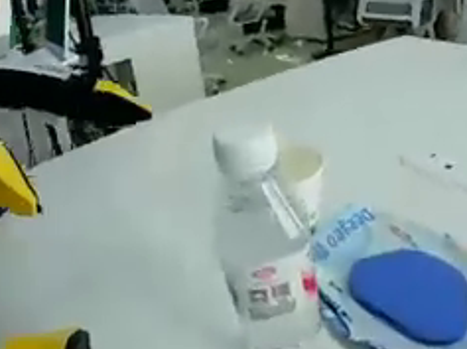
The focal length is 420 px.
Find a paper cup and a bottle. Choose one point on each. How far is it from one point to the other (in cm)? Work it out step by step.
Paper cup: pixel (298, 162), depth ≈ 39.3 cm
Bottle: pixel (259, 231), depth ≈ 22.0 cm
Offset in the image plane ≈ 4.0 cm
Depth offset = 39.3 − 22.0 = 17.3 cm
Straight-line distance = √(offset in the image plane² + depth offset²) = √(4.0² + 17.3²) = 17.8 cm
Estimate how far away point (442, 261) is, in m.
0.332
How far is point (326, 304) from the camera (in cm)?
32.2
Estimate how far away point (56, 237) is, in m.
0.453
